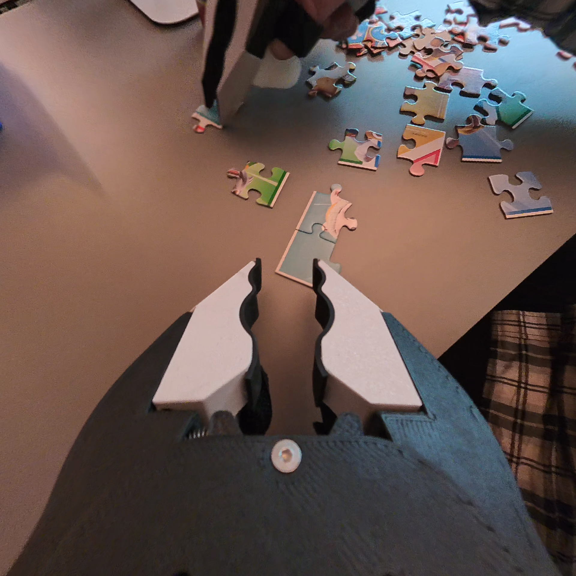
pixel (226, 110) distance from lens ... 20.6 centimetres
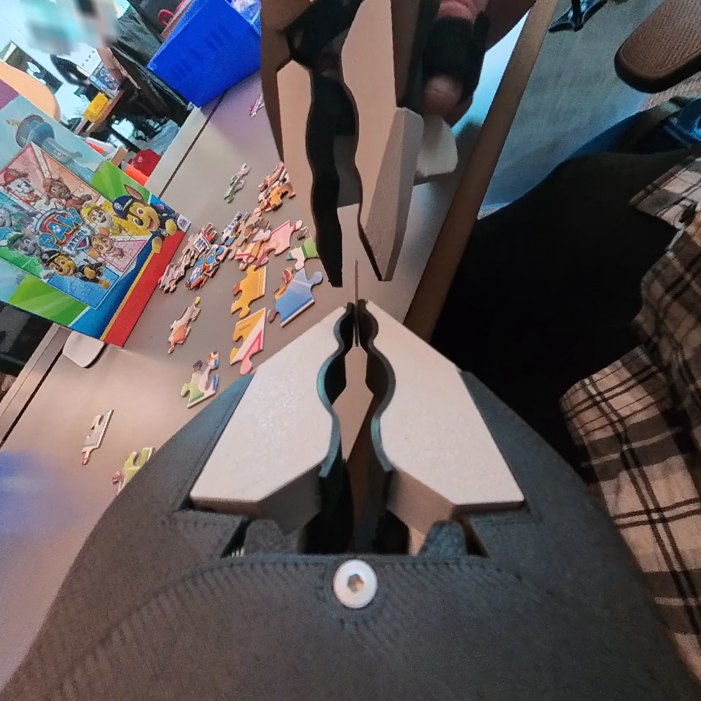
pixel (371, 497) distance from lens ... 17.2 centimetres
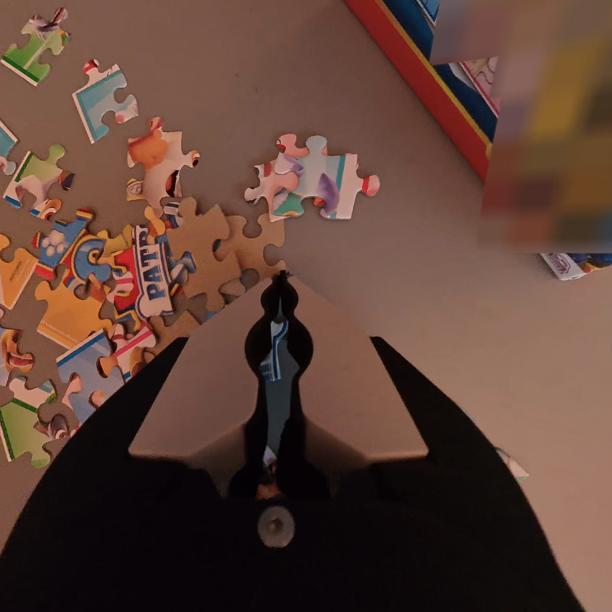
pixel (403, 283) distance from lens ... 15.0 centimetres
